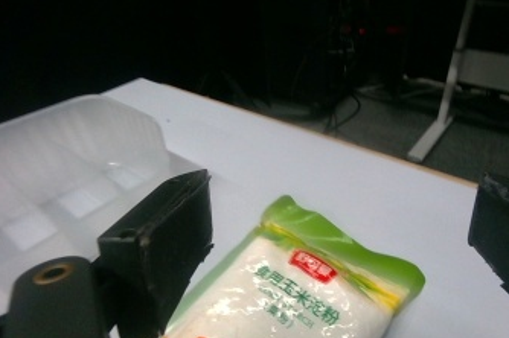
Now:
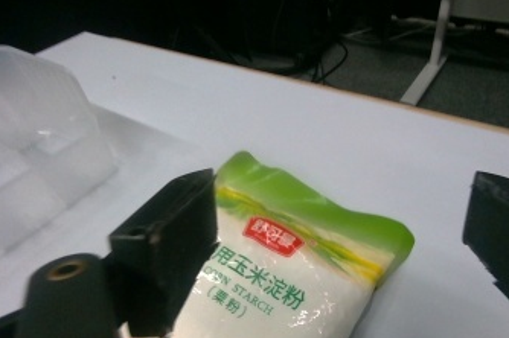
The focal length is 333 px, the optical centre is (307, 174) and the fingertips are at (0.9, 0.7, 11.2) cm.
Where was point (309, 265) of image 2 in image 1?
[342, 292]
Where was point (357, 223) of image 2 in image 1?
[379, 261]
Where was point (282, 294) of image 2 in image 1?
[321, 313]
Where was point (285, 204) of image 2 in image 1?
[320, 241]
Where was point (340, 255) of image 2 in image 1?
[366, 285]
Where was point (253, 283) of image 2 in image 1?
[298, 302]
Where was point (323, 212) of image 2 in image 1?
[351, 250]
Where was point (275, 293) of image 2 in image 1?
[315, 311]
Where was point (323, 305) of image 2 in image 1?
[354, 324]
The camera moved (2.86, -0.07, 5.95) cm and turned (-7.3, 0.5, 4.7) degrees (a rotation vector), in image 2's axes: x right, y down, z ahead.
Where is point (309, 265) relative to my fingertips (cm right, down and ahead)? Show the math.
In image 1: (342, 292)
Lens distortion: small
With the camera's turn undone = (342, 292) rotated by (7.3, -0.5, -4.7) degrees = (345, 243)
Disparity in x = 345 − 309 = 36 px
Pixels from centre = 345 − 307 = 38 px
Depth = (focal length × move right − pixels from centre × move ahead) / disparity = (333 × 2.86 − 38 × 5.95) / 36 = (952.38 − 226.1) / 36 = 726.28 / 36 = 20.2 cm
Right of the camera = (x − centre x) × depth / focal length = (309 − 307) × 20.2 / 333 = 0.1 cm
Down from the camera = (y − centre y) × depth / focal length = (265 − 174) × 20.2 / 333 = 5.5 cm
Offset = (right, down, depth) − fingertips = (0.1, 5.5, 20.2) − (0.9, 0.7, 11.2) = (-0.8, 4.8, 9.0) cm
Would closing now pinch that exact spot? no
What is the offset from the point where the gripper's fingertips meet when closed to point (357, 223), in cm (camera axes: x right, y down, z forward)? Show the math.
In image 1: (379, 261)
Lens distortion: small
With the camera's turn undone = (379, 261) rotated by (7.3, -0.5, -4.7) degrees = (379, 211)
Disparity in x = 379 − 357 = 22 px
Pixels from centre = 379 − 307 = 72 px
Depth = (focal length × move right − pixels from centre × move ahead) / disparity = (333 × 2.86 − 72 × 5.95) / 22 = (952.38 − 428.4) / 22 = 523.98 / 22 = 23.8 cm
Right of the camera = (x − centre x) × depth / focal length = (357 − 307) × 23.8 / 333 = 3.6 cm
Down from the camera = (y − centre y) × depth / focal length = (223 − 174) × 23.8 / 333 = 3.5 cm
Offset = (right, down, depth) − fingertips = (3.6, 3.5, 23.8) − (0.9, 0.7, 11.2) = (2.7, 2.8, 12.6) cm
Would closing now pinch that exact spot? no
